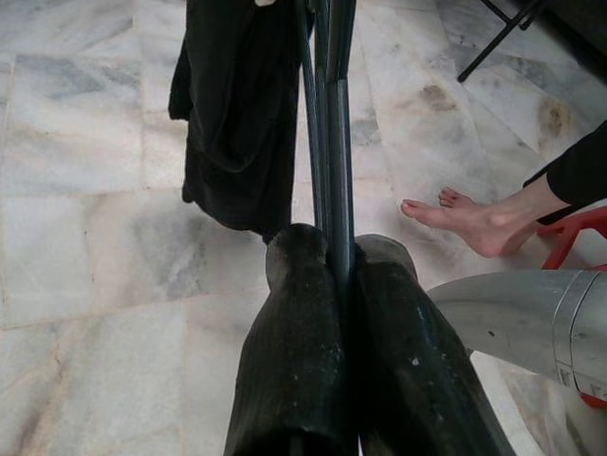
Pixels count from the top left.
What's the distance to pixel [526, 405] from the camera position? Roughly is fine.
Approximately 89 centimetres.

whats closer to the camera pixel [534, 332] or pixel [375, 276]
Pixel [375, 276].

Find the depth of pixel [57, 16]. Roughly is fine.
Approximately 91 centimetres.

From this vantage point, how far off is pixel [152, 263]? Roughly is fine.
Approximately 76 centimetres.

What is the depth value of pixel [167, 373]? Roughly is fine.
Approximately 70 centimetres.

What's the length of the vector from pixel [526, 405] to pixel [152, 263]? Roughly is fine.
Approximately 90 centimetres.

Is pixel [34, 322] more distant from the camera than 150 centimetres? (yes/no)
No.

